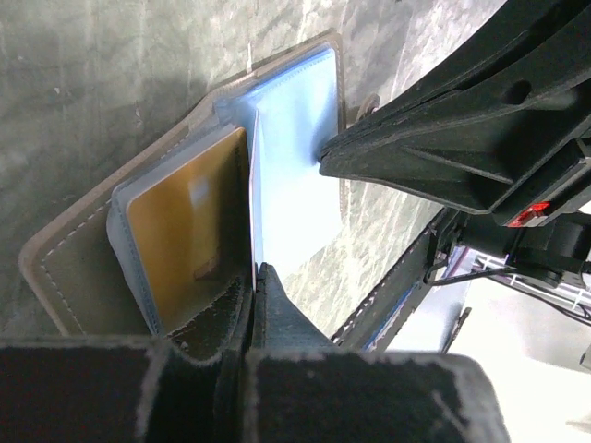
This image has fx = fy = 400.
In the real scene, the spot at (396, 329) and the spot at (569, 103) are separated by 349 mm, point to point.
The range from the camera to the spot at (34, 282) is 104 mm.
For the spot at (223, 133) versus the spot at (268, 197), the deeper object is the spot at (268, 197).
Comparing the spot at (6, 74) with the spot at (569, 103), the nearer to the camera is the spot at (6, 74).
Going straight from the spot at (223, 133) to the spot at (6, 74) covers 62 mm.
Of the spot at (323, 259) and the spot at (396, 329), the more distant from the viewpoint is the spot at (396, 329).
